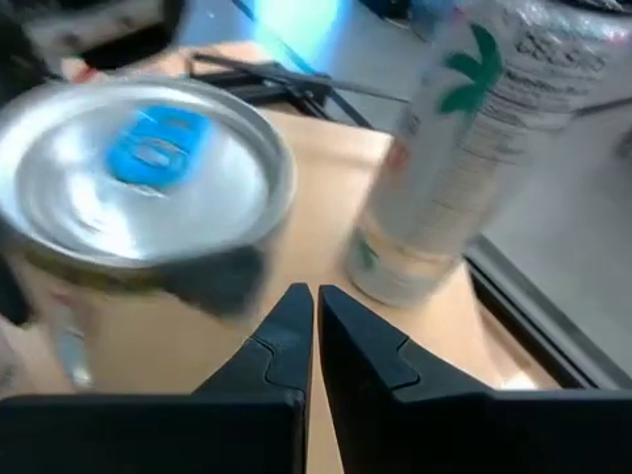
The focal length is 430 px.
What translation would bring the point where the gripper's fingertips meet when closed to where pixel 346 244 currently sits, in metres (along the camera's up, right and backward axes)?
(0.013, 0.015, -0.128)

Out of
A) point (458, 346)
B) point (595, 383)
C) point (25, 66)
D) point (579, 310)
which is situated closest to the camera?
point (25, 66)

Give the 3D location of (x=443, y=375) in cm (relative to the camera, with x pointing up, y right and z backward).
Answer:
(-2.0, 1.8, -6.4)

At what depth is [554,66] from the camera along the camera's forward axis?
13.1 cm

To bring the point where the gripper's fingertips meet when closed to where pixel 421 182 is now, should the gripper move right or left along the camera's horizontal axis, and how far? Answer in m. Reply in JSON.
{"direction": "right", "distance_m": 0.040}

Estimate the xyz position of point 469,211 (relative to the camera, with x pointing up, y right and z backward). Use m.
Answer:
(0.010, 0.061, -0.176)

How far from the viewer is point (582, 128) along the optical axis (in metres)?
2.649

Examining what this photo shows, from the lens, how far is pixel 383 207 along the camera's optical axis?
0.636ft

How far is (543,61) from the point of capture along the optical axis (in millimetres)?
130

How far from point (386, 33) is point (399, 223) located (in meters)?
3.077

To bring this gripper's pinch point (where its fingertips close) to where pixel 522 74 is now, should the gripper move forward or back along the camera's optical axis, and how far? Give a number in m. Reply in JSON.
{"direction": "forward", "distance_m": 0.024}

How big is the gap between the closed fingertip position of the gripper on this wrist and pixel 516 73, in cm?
9.3

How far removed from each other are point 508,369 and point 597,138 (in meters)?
2.717

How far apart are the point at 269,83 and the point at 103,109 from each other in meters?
0.540

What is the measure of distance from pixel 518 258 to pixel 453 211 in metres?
1.770

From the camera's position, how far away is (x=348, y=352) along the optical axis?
77 millimetres

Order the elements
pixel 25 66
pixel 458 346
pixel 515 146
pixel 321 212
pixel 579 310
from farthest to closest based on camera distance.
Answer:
pixel 579 310, pixel 321 212, pixel 458 346, pixel 515 146, pixel 25 66

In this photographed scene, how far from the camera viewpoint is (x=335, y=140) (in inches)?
12.79

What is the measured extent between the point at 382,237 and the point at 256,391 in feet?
0.489

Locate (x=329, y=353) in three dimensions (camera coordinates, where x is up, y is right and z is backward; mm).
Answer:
(-24, 3, -90)

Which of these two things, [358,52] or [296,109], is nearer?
[296,109]

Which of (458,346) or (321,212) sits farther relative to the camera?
(321,212)

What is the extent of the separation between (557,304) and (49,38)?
1834 millimetres

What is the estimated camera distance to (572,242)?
6.267ft

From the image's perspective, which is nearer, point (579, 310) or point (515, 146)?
point (515, 146)

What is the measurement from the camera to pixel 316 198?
10.92 inches

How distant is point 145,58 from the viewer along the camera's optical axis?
0.168 meters
